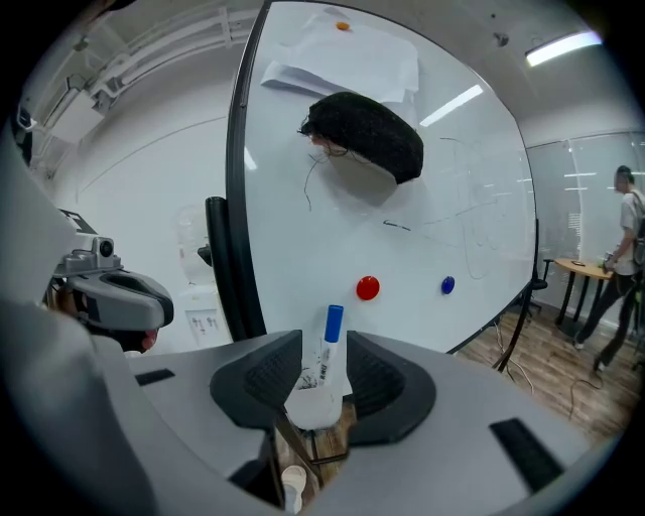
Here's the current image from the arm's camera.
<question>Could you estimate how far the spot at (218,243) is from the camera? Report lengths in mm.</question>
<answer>Around 132 mm.</answer>
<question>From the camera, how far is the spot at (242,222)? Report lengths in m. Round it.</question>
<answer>Roughly 0.14 m from the viewpoint.</answer>
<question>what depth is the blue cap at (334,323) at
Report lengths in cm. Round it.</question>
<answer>Approximately 16 cm.</answer>
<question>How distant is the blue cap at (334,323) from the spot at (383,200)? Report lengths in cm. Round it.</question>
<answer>~15 cm</answer>
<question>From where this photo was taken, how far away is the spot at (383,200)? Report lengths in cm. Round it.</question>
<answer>Roughly 17 cm from the viewpoint.</answer>
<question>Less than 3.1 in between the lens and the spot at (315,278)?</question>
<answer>no</answer>
